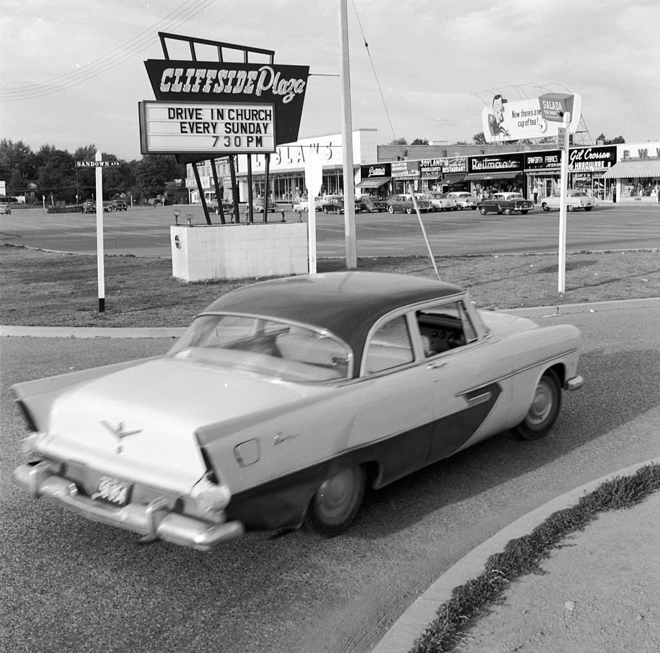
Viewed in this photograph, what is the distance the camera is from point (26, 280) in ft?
60.0

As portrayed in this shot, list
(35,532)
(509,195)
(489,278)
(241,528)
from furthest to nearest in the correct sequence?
(509,195) > (489,278) > (35,532) > (241,528)

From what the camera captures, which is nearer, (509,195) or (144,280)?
(144,280)

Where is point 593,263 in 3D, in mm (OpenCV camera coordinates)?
(5986, -1418, 18562)

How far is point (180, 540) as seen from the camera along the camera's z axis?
12.7ft

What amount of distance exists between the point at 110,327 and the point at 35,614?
333 inches

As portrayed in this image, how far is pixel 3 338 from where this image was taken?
457 inches

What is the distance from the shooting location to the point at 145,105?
1616 centimetres

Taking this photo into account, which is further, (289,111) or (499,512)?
(289,111)

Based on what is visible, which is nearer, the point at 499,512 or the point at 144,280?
the point at 499,512

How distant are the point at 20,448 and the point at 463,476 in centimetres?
338

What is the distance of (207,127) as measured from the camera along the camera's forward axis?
16.8 meters

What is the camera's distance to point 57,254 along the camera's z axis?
26516 millimetres

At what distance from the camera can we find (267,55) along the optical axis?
1789 cm

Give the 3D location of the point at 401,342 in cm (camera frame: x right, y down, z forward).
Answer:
(46, 10, 523)

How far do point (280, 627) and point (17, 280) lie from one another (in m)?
16.3

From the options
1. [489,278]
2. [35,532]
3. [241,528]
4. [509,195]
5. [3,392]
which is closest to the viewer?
[241,528]

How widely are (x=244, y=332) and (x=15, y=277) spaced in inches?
611

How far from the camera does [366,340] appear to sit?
194 inches

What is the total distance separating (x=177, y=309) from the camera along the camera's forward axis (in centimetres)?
1354

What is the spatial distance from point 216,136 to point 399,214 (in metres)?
44.2

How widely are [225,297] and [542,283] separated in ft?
37.3

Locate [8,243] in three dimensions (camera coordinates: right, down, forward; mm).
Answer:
(-13788, -3568, 35125)
